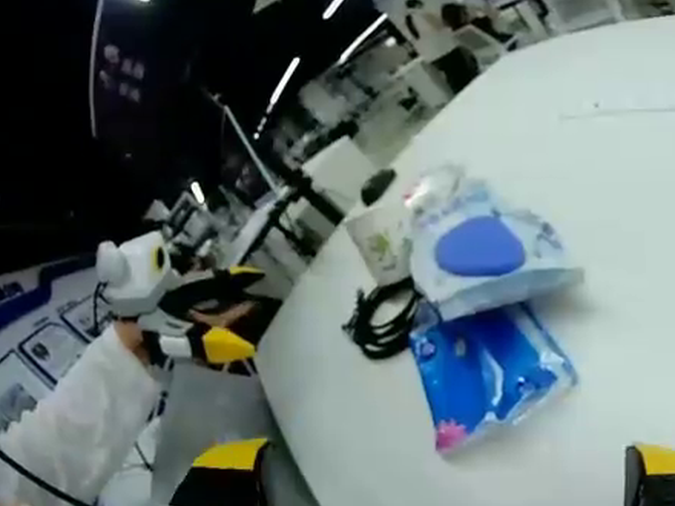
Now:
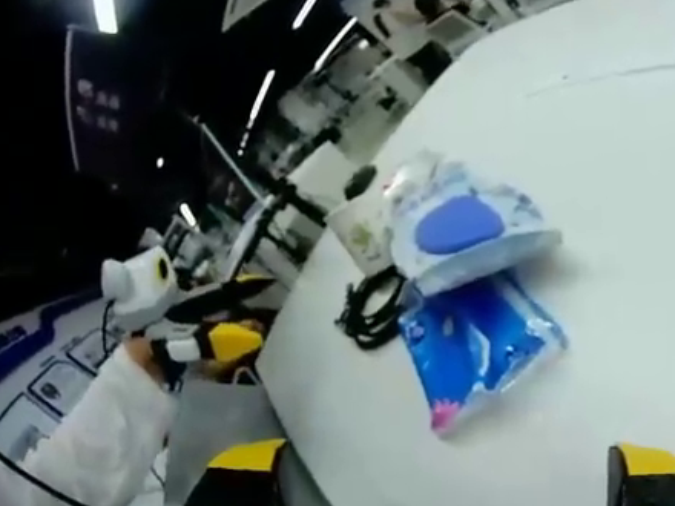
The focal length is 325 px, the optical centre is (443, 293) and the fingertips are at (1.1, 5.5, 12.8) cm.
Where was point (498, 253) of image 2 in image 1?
[520, 285]
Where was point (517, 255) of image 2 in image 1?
[538, 289]
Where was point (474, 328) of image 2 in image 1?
[488, 355]
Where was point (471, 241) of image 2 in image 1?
[493, 267]
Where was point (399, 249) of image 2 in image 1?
[418, 264]
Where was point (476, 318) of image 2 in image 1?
[489, 343]
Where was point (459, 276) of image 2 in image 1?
[481, 304]
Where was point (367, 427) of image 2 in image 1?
[367, 436]
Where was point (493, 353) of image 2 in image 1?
[505, 383]
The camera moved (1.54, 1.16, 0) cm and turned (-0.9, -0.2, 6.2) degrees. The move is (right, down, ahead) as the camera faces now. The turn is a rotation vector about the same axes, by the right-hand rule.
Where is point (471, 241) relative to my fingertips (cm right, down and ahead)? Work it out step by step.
Same point in image 1: (493, 267)
Lens distortion: small
Without the rotation = (493, 267) rotated by (0.9, 0.2, -6.2) degrees = (491, 257)
Disparity in x = 491 − 471 = 20 px
Pixels from centre = 491 − 443 = 48 px
Depth = (focal length × move right − pixels from centre × move ahead) ÷ disparity = (325 × 1.54 − 48 × 0) ÷ 20 = (500.5 − 0) ÷ 20 = 500.5 ÷ 20 = 25.0 cm
Right of the camera = (x − centre x) × depth ÷ focal length = (471 − 443) × 25.0 ÷ 325 = 2.2 cm
Down from the camera = (y − centre y) × depth ÷ focal length = (241 − 293) × 25.0 ÷ 325 = -4.0 cm
From the fingertips = (right, down, depth) − fingertips = (2.2, -4.0, 25.0) − (1.1, 5.5, 12.8) = (1.1, -9.5, 12.2) cm
Would the fingertips close on that exact spot? no
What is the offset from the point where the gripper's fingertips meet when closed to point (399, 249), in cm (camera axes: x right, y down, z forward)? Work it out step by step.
Same point in image 1: (418, 264)
Lens distortion: small
Without the rotation = (418, 264) rotated by (0.9, 0.2, -6.2) degrees = (416, 262)
Disparity in x = 416 − 399 = 17 px
Pixels from centre = 416 − 443 = -27 px
Depth = (focal length × move right − pixels from centre × move ahead) ÷ disparity = (325 × 1.54 − (-27) × 0) ÷ 17 = (500.5 − 0) ÷ 17 = 500.5 ÷ 17 = 29.4 cm
Right of the camera = (x − centre x) × depth ÷ focal length = (399 − 443) × 29.4 ÷ 325 = -4.0 cm
Down from the camera = (y − centre y) × depth ÷ focal length = (249 − 293) × 29.4 ÷ 325 = -4.0 cm
From the fingertips = (right, down, depth) − fingertips = (-4.0, -4.0, 29.4) − (1.1, 5.5, 12.8) = (-5.1, -9.5, 16.6) cm
Would the fingertips close on that exact spot? no
